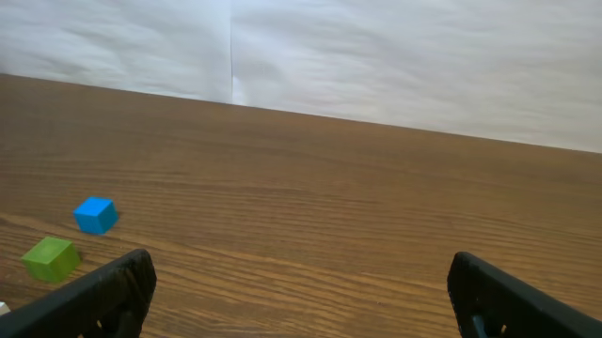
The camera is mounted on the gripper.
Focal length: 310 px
Is the gripper going to be short of the green cube at (x=50, y=258) even after moving 25 cm in the direction it points? (Y/N)
N.
Approach-axis distance from fingertips to the blue cube at (x=96, y=215), please. [cm] Just the number.
17.6
How far laterally do the gripper fingers have to travel to be aligned with the green cube at (x=50, y=258) (cm)? Just the number. Use signs: + is right.
-21.3
Tell me the sideways distance I'd have to cover to line up with the blue cube at (x=96, y=215). [cm] Just the number. Positive means right.
-21.0
